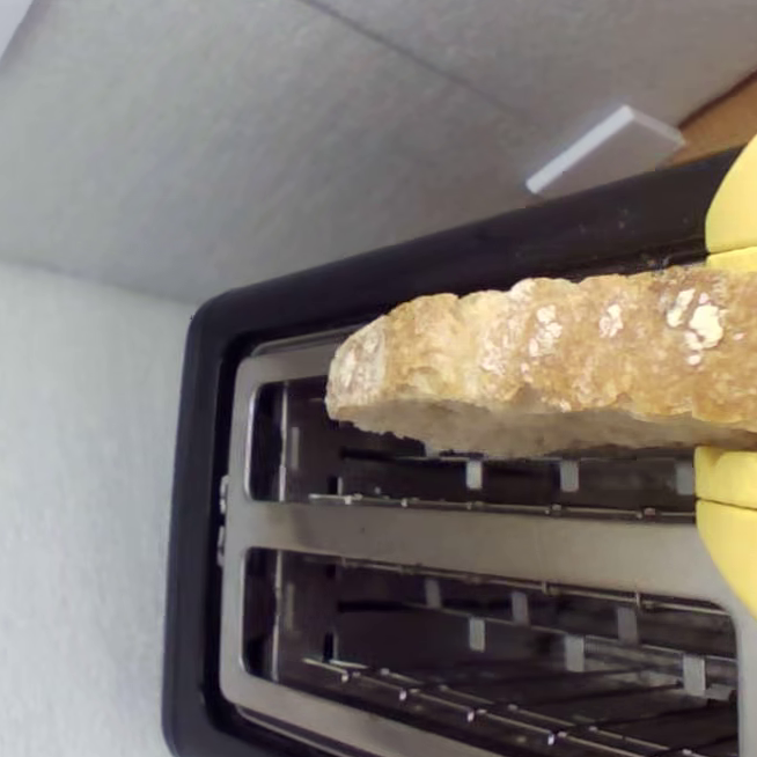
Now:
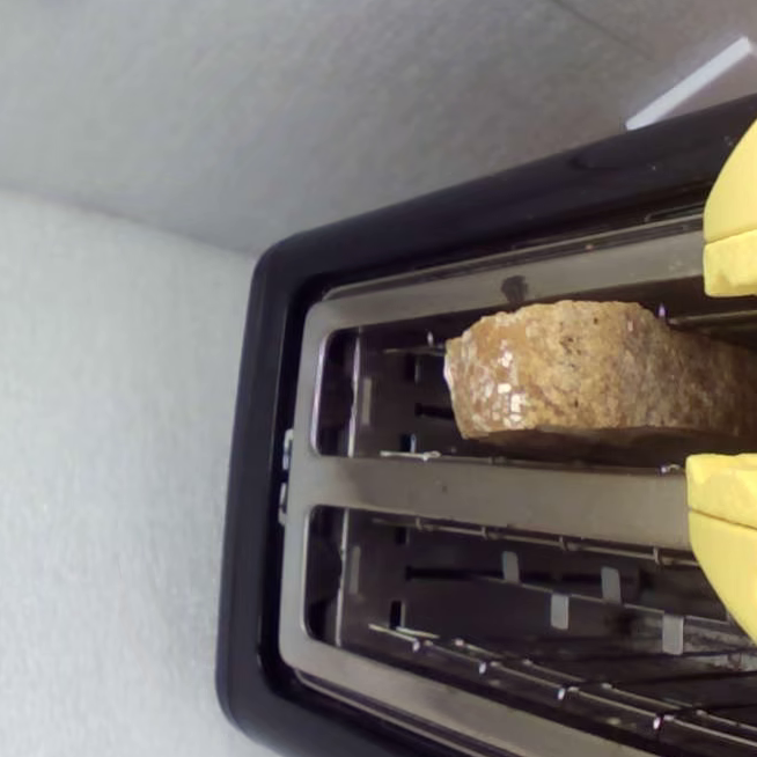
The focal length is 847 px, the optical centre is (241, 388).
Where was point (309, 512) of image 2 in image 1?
[245, 554]
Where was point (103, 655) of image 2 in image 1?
[54, 697]
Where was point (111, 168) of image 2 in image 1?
[52, 228]
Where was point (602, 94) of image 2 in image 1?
[501, 157]
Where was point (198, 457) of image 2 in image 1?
[143, 500]
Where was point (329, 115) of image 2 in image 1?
[255, 178]
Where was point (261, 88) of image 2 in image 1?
[191, 156]
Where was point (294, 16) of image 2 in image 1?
[219, 94]
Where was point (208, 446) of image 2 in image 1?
[153, 488]
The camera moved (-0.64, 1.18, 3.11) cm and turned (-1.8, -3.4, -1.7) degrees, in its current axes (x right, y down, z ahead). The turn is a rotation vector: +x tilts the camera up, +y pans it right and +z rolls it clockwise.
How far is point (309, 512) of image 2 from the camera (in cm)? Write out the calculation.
In image 1: (245, 554)
Lens distortion: small
With the camera's turn undone = (245, 554) rotated by (1.8, 3.4, 1.7) degrees = (291, 528)
Parallax in x = 291 - 309 = -18 px
Pixels from centre = 291 - 241 = 50 px
Depth = (focal length × move right - pixels from centre × move ahead) / parallax = (847 × (-0.64) - 50 × 3.11) / (-18) = (-542.08 - 155.5) / (-18) = -697.58 / (-18) = 38.8 cm
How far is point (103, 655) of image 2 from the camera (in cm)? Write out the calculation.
In image 1: (54, 697)
Lens distortion: small
With the camera's turn undone = (54, 697) rotated by (1.8, 3.4, 1.7) degrees = (99, 659)
Parallax in x = 99 - 103 = -4 px, too small to triangulate
Depth ≈ 49.8 cm
